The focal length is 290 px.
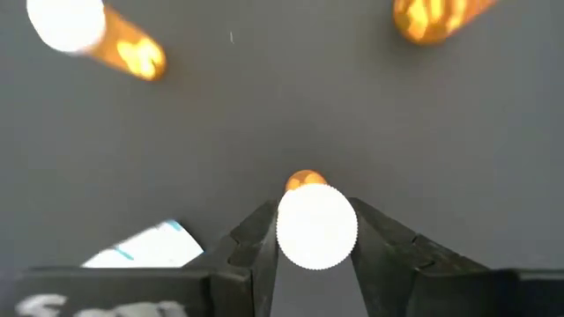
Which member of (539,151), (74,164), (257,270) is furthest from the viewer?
(74,164)

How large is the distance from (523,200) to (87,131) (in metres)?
0.259

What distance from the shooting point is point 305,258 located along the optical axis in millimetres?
90

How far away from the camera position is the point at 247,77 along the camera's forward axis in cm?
16.8

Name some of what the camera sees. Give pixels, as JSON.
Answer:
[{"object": "orange bottle", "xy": [303, 183]}]

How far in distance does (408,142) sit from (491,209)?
58 mm

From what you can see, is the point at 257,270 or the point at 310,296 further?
the point at 310,296

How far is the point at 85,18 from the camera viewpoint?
112mm

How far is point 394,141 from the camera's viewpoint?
6.35 inches

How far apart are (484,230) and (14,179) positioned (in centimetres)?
29.0

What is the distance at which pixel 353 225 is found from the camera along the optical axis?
0.088m

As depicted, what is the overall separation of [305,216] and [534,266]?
15.2 cm

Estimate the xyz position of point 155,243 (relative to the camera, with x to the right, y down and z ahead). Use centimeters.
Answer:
(-6.5, 4.2, 14.4)

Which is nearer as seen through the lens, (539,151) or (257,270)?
(257,270)

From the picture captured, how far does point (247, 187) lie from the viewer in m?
0.170

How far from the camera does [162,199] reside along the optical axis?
0.575 feet

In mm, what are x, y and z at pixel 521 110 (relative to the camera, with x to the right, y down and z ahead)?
(129, -27, 154)

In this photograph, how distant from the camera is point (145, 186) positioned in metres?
0.176
